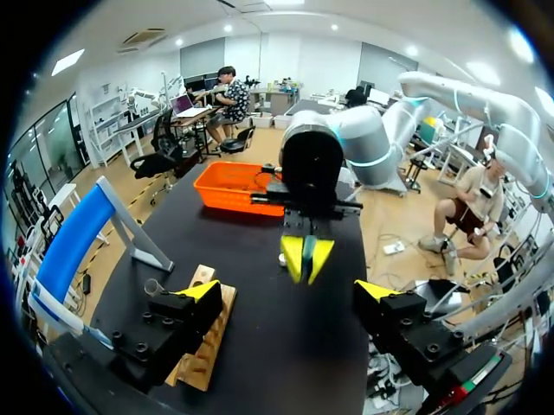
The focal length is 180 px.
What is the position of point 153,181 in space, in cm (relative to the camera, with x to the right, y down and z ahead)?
(-178.8, -48.1, 197.7)

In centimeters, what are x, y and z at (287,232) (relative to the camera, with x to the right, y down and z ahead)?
(0.1, 1.5, 18.0)

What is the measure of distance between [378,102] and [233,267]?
5297 millimetres

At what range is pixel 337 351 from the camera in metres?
0.285

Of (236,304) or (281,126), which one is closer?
(236,304)

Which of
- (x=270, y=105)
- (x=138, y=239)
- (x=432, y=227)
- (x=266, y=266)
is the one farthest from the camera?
(x=270, y=105)

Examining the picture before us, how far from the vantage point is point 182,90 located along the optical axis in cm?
214.5

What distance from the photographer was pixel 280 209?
0.526 meters

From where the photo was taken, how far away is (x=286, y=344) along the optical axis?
0.297 metres

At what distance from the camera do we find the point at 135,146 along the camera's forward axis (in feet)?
9.663

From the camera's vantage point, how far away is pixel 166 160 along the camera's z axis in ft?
4.276

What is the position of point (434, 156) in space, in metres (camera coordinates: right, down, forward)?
(3.623, -1.482, 3.212)

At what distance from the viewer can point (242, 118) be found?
213.4 cm

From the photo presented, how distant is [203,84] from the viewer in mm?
4052

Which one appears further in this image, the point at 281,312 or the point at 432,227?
the point at 432,227

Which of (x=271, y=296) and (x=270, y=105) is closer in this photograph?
(x=271, y=296)

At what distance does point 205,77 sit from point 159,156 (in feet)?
15.865

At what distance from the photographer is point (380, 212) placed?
1.786m

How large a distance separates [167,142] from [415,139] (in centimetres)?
280.6

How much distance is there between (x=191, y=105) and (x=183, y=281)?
92.91 inches

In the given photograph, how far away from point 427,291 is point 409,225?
1.079 m

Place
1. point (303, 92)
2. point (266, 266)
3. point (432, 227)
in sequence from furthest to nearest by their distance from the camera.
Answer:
point (303, 92) → point (432, 227) → point (266, 266)

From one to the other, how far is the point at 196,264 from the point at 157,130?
1.368 metres
